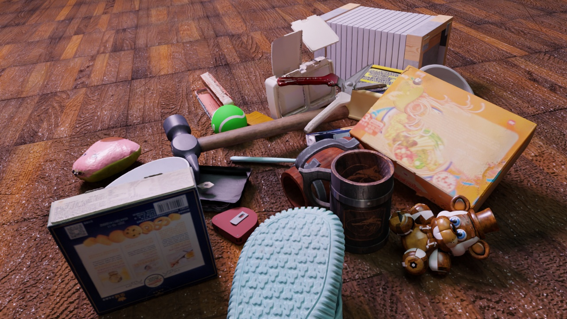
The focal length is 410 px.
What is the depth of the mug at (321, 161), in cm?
57.0
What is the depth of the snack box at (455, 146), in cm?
58.1
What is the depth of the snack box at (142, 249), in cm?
45.0
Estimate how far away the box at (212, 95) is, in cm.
85.5
